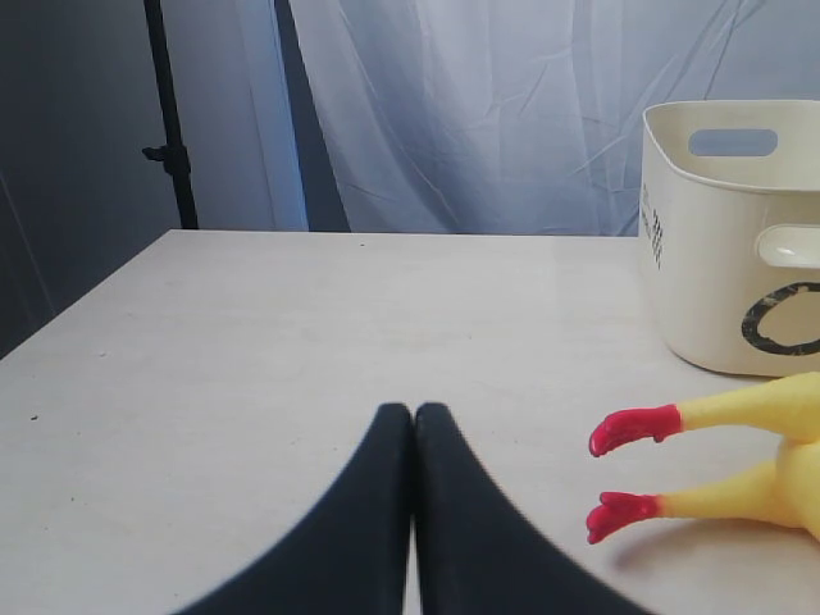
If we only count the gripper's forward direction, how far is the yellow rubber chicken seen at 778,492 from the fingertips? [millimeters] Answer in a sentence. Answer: For the fingertips to be even with the yellow rubber chicken seen at 778,492, the arm must advance 158 millimeters.
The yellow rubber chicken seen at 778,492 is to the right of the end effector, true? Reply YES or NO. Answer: YES
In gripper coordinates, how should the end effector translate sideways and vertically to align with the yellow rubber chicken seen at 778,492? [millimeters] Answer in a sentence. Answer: Aligning the claw with the yellow rubber chicken seen at 778,492 in the tool frame takes 182 millimeters to the right and 138 millimeters down.
